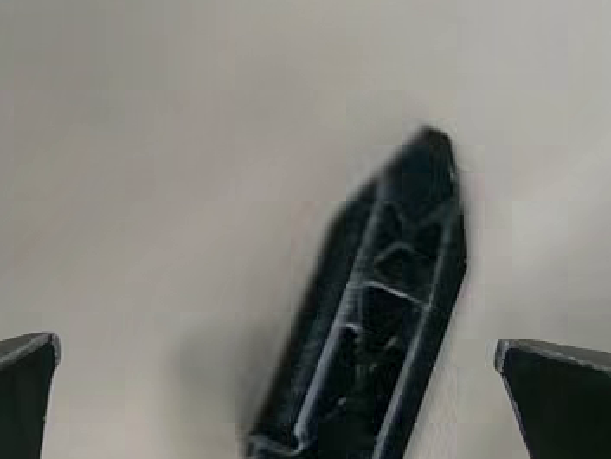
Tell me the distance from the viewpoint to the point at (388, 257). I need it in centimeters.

11.8

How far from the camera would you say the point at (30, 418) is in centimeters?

8.6

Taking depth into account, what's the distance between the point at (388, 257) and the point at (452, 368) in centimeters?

2.4

